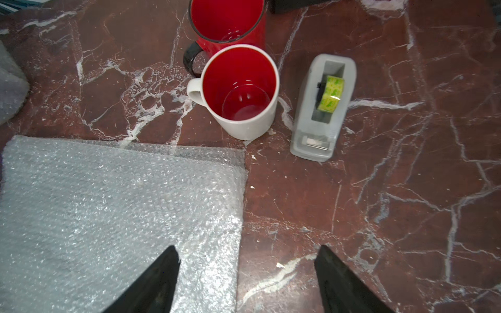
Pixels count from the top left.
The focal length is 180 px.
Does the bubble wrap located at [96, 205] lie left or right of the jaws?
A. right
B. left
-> B
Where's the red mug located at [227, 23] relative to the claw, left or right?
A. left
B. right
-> A
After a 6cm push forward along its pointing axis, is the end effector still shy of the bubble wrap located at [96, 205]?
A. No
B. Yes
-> B
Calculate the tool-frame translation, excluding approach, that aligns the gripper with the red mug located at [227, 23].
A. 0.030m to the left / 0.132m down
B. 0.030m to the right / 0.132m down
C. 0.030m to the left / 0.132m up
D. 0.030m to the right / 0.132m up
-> C
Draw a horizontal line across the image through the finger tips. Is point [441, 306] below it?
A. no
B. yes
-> B
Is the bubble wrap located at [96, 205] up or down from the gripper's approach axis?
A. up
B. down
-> B
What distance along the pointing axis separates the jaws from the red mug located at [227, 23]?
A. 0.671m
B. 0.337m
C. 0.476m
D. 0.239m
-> D
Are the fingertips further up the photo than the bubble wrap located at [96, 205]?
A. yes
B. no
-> B
